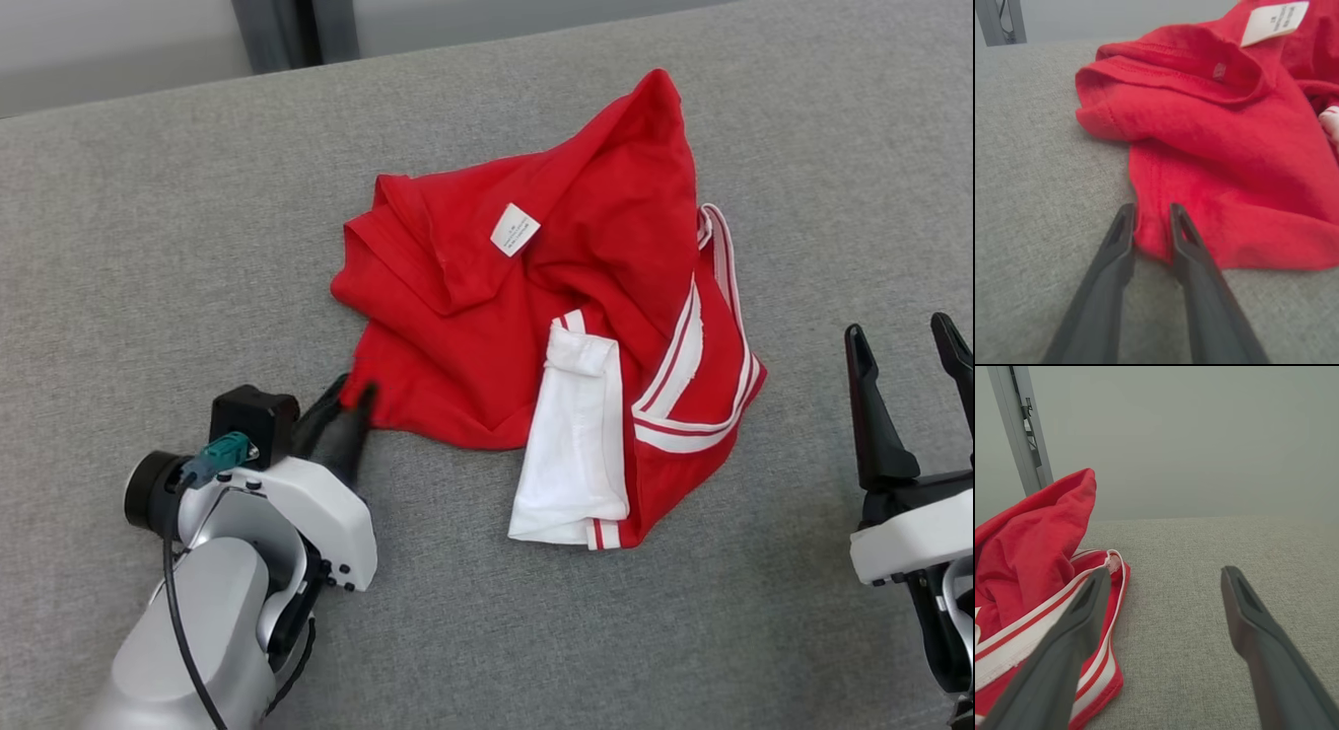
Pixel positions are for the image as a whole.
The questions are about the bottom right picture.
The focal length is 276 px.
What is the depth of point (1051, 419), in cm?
56.1
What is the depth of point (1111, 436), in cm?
58.1
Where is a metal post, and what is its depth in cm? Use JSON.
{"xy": [1014, 406], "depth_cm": 54.4}
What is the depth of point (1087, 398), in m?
0.541
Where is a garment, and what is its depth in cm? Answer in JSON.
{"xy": [1016, 567], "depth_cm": 20.0}
